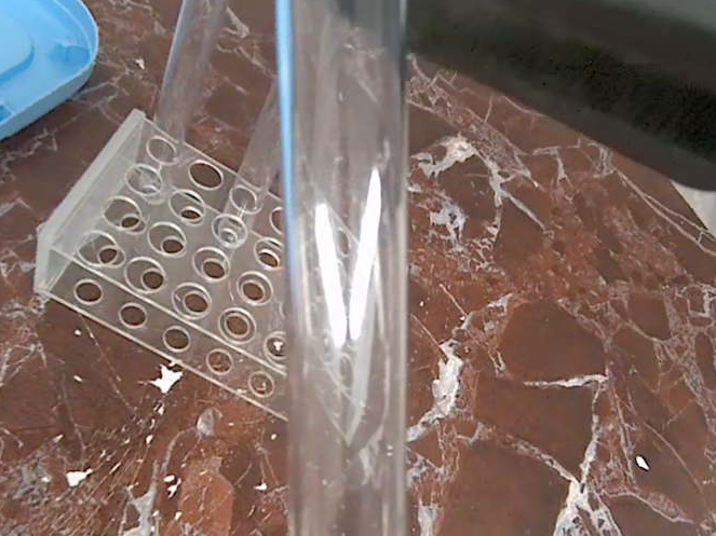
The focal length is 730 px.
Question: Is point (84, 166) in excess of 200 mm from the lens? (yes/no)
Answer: yes

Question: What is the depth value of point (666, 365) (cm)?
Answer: 42 cm

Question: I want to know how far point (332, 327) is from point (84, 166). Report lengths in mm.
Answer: 277 mm

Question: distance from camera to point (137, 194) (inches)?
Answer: 12 in

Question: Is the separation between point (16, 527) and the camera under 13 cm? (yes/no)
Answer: no

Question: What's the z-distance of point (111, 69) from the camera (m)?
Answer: 0.36 m

